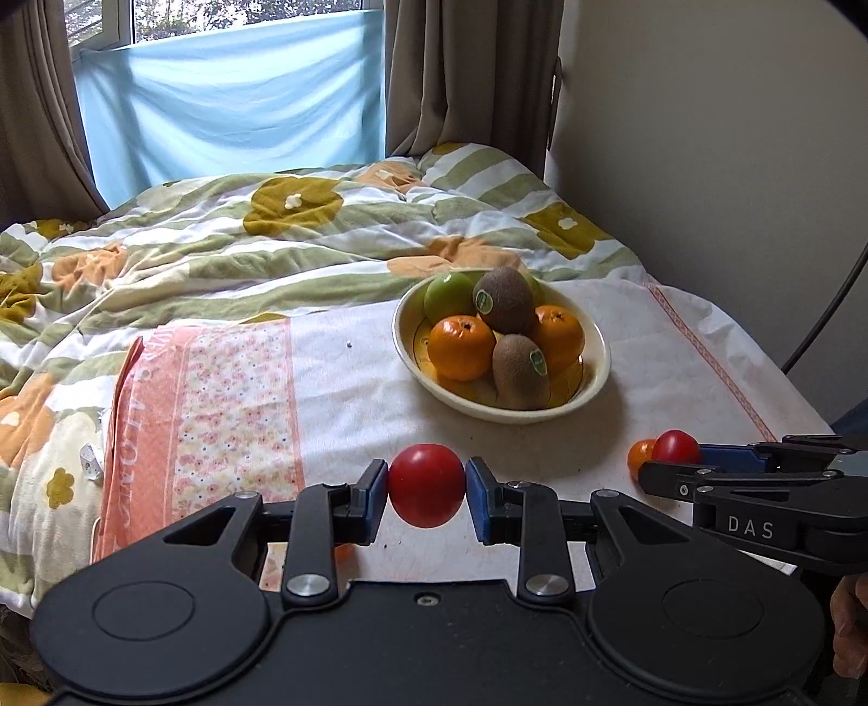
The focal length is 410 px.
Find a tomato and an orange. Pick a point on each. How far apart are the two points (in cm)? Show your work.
Tomato: pixel (426, 476), depth ≈ 14.2 cm
Orange: pixel (462, 341), depth ≈ 32.3 cm
Difference across the image ≈ 7.0 cm
Depth difference = 32.3 − 14.2 = 18.1 cm
Straight-line distance = √(difference across the image² + depth difference²) = √(7.0² + 18.1²) = 19.4 cm
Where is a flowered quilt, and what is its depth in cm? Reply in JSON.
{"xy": [206, 251], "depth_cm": 82.4}
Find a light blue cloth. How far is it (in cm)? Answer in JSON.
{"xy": [287, 94], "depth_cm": 113.6}
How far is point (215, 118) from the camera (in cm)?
109.5
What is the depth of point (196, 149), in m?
1.145
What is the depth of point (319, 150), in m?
1.319
